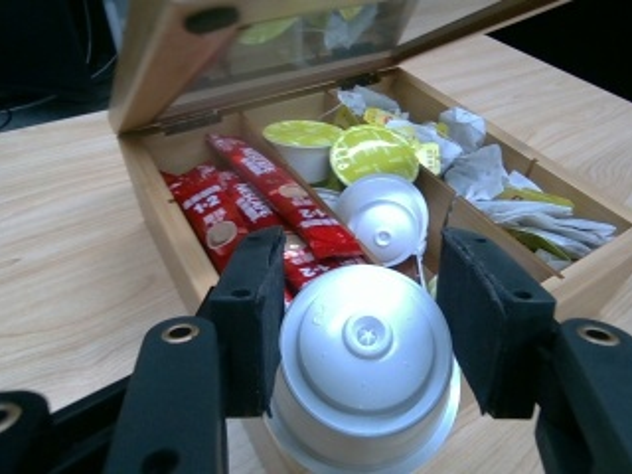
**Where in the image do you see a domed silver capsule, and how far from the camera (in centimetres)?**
(364, 364), 8.3cm

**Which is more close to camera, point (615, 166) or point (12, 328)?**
point (12, 328)

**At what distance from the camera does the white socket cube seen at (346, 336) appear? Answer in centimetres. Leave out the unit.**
Not found.

